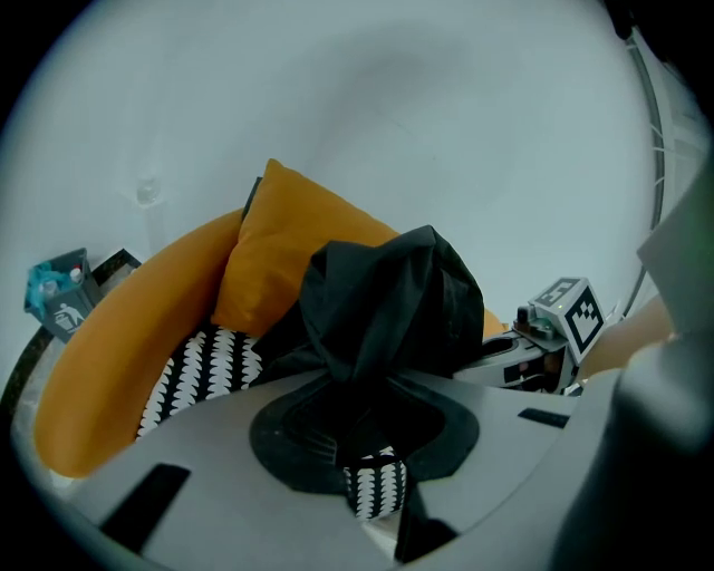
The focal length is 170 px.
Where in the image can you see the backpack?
(384, 308)

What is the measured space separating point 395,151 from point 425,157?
0.274ft

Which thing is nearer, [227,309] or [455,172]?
[227,309]

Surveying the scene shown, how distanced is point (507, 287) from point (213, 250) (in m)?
0.946

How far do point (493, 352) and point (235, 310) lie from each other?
449 mm

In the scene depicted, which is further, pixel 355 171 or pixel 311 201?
pixel 355 171

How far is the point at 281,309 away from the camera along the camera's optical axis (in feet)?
1.025

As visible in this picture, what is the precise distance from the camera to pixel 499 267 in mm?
521

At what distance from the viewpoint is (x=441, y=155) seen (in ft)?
1.189

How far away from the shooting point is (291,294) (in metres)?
0.302

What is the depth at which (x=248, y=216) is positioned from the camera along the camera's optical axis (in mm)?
278

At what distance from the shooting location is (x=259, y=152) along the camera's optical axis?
351 millimetres

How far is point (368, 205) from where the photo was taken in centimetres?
44.6

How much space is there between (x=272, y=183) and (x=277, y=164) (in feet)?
0.159

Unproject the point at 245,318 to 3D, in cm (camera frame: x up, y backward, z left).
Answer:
(-7.2, -31.6, 23.7)

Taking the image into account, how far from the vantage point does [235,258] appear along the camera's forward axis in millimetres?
274

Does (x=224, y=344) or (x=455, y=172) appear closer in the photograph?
(x=224, y=344)

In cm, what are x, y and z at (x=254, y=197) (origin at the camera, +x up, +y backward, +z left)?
(17.1, -28.1, 20.3)
